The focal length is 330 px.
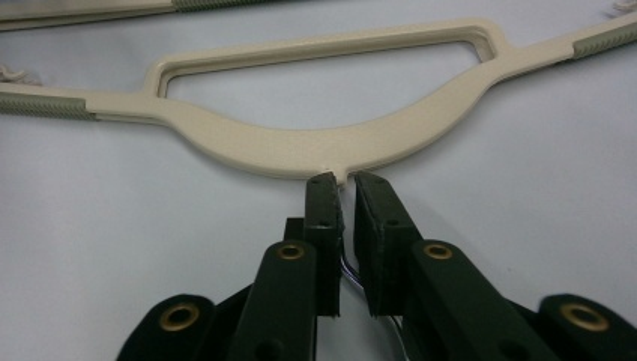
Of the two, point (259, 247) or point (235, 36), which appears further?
point (235, 36)

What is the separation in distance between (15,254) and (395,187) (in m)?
0.136

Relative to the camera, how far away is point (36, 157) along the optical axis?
0.448 feet

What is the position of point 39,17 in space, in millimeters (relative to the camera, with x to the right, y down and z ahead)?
(-156, -91, 182)

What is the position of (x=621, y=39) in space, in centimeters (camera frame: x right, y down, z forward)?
(12.8, -5.9, 13.7)

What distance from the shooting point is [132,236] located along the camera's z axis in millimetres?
114

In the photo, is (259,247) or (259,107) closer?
(259,247)

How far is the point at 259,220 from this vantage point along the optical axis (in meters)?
0.113

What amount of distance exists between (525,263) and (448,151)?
45 mm

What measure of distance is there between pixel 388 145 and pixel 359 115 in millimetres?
27

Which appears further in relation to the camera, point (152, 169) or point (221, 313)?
point (152, 169)

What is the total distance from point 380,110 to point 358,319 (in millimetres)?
80

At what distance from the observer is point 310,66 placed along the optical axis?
0.491 feet

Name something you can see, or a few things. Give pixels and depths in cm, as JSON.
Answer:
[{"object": "thin metal hook stem", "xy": [350, 271], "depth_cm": 8.7}]

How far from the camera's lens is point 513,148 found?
12.0cm

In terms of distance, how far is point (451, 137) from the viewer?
0.124m

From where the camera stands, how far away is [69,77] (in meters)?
0.160

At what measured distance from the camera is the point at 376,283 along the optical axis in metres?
0.074
